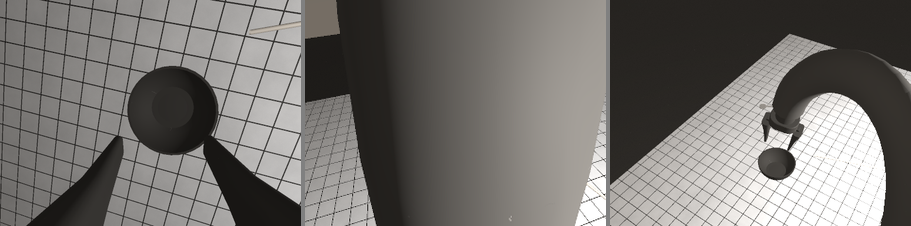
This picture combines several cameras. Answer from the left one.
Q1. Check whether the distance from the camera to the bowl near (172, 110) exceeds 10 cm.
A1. Yes.

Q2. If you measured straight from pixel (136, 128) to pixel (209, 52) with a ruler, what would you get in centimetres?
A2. 14.3 cm.

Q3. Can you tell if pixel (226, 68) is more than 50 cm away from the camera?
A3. No.

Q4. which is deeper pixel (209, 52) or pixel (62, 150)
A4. Pixel (62, 150).

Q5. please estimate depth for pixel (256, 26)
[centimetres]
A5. 22.2 cm.

